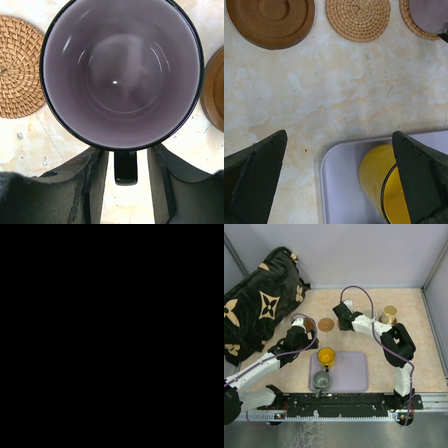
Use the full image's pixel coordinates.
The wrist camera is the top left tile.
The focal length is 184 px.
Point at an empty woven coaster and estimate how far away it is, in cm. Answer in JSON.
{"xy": [9, 65], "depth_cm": 17.6}
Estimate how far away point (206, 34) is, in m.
0.18
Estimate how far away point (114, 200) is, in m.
0.21
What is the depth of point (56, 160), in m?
0.20
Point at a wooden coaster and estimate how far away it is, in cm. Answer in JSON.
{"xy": [219, 93], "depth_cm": 18.6}
